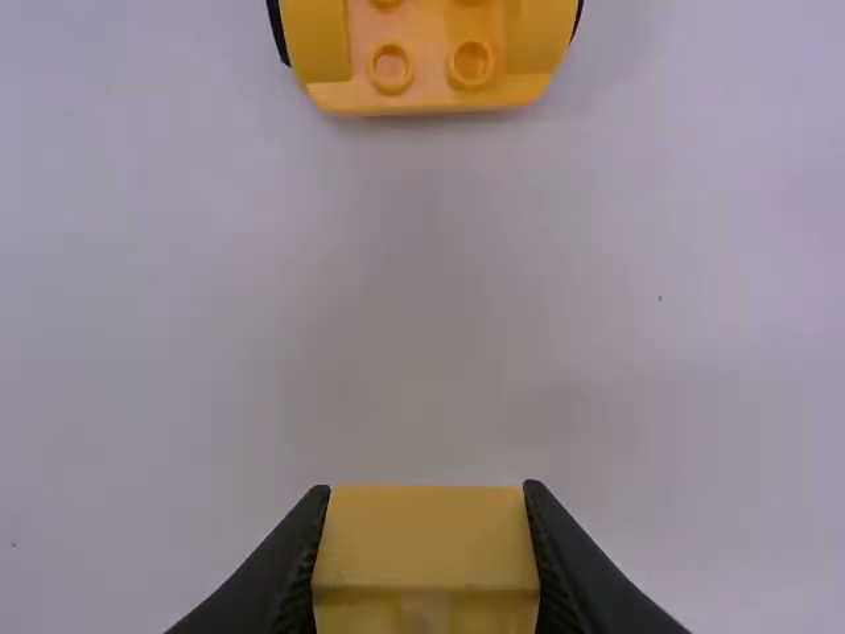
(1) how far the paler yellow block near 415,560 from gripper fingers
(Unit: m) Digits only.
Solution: 0.024
